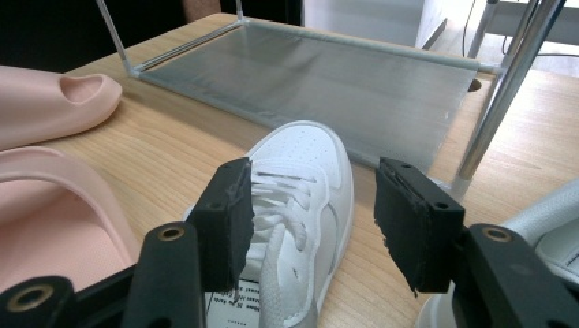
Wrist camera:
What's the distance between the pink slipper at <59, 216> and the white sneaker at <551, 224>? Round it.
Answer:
13 inches
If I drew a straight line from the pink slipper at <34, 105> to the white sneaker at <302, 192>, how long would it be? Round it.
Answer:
14 inches
